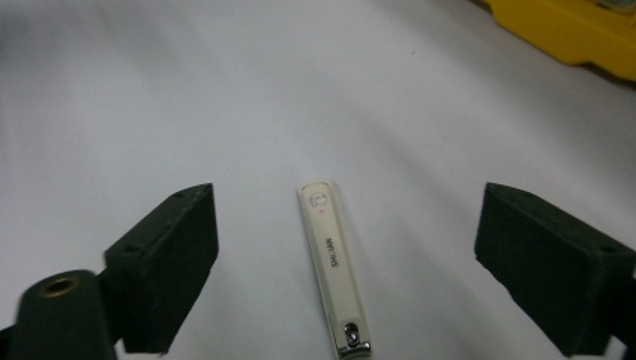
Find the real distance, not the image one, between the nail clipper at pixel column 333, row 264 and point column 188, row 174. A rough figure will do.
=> 9 cm.
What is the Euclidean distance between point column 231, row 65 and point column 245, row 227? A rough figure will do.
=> 11 cm.
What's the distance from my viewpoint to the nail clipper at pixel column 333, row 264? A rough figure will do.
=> 12 cm.
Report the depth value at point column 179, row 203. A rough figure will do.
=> 8 cm.
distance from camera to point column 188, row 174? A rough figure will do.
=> 16 cm.
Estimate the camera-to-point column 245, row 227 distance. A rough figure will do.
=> 14 cm.
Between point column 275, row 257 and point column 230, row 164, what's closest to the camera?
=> Point column 275, row 257.
